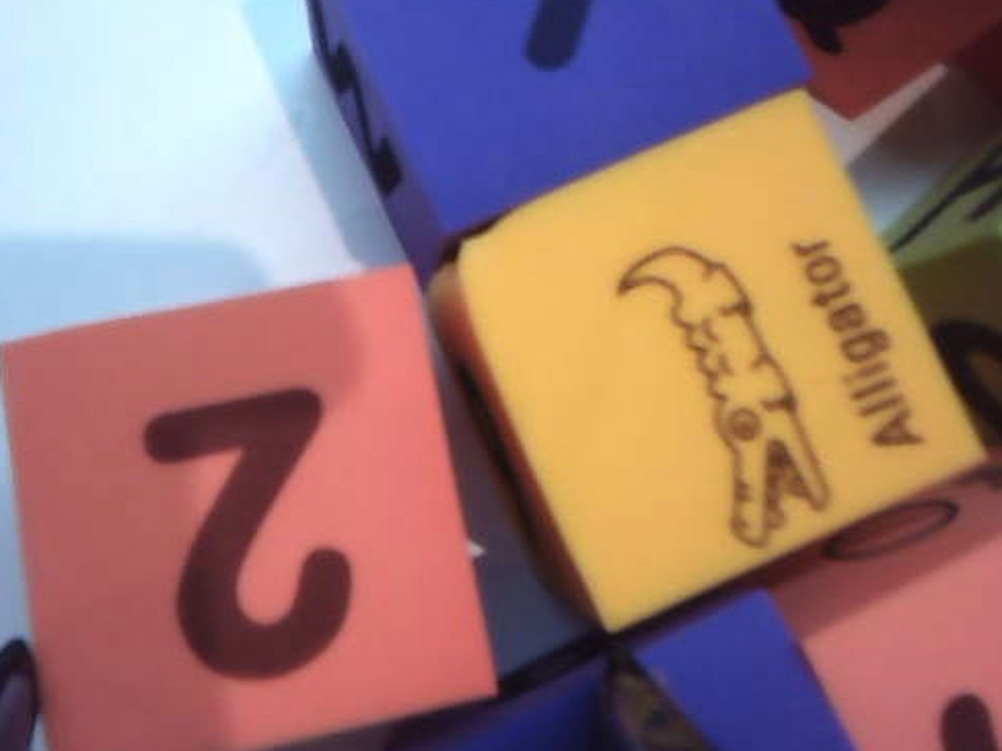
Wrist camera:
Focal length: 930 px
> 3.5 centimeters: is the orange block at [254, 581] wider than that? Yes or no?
yes
